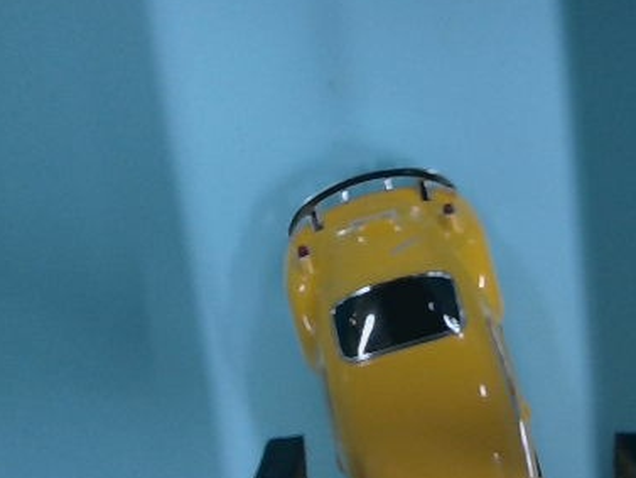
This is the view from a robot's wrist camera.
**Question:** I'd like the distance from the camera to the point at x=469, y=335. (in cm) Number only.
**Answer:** 16.1

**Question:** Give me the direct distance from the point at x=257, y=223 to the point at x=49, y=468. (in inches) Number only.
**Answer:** 3.3

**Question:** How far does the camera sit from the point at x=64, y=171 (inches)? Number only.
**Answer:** 7.9

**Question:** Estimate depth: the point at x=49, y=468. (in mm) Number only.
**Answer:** 217

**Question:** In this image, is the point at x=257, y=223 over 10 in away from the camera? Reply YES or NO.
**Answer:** NO.

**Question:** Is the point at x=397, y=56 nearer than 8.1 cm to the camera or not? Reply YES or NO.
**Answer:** NO.

